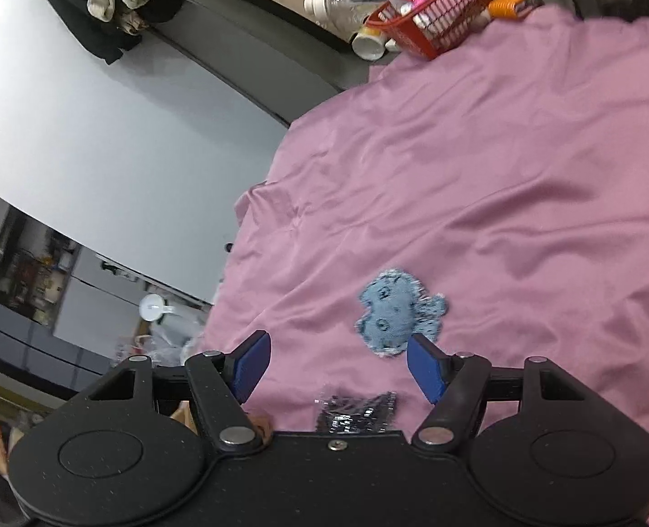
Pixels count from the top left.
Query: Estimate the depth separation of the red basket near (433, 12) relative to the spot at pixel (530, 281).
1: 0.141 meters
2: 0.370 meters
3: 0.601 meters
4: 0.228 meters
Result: 1
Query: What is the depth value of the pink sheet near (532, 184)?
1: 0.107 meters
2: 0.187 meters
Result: 2
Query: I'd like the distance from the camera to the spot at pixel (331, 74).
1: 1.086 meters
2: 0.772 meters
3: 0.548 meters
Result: 3
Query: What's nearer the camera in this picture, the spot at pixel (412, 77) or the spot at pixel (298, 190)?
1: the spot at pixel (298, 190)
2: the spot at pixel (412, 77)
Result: 2
